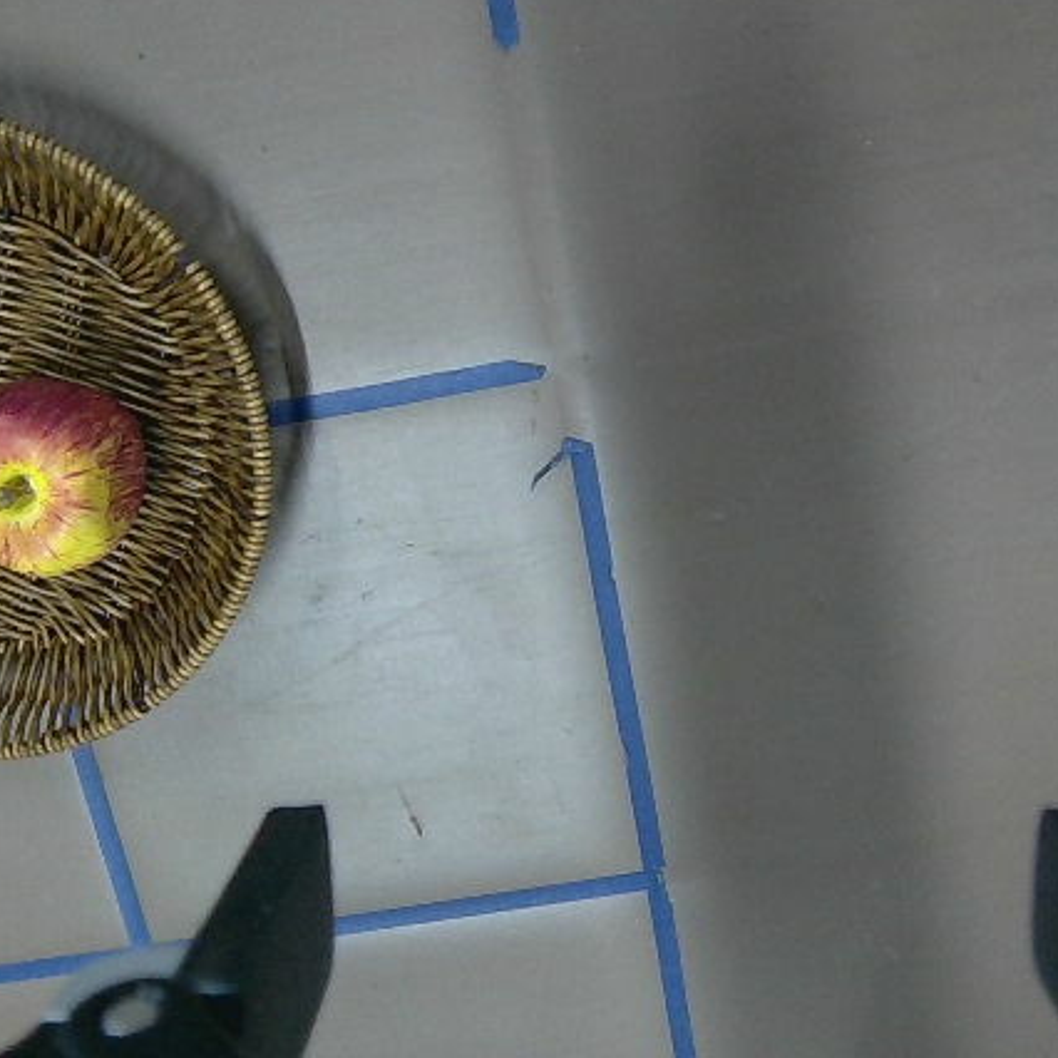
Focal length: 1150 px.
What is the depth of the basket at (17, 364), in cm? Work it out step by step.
Real size ≈ 24.3 cm
Opposite edges: (17, 127), (17, 756)
Size in pixels = 756 - 127 = 629 px
Distance from the camera = focal length × real size / size in pixels = 1150 × 24.3 / 629 = 44.4 cm
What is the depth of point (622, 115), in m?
0.431
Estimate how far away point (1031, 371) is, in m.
0.454
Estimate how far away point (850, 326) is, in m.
0.450
